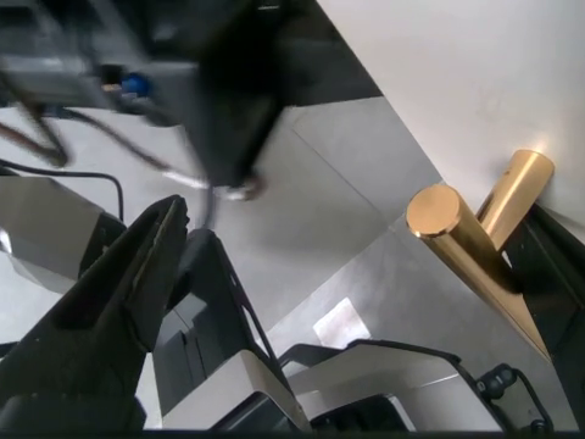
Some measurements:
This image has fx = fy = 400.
The range from the camera to the spot at (383, 249) is 875 millimeters.
In camera coordinates, the spot at (483, 368) has a depth of 663 millimeters.
The spot at (354, 144) has a depth from the camera of 689 millimeters.
Of the pair the spot at (519, 353) and the spot at (338, 266), the one farther out is the spot at (338, 266).
The actual distance between the spot at (287, 177) and the spot at (519, 353) is close to 475 millimeters.
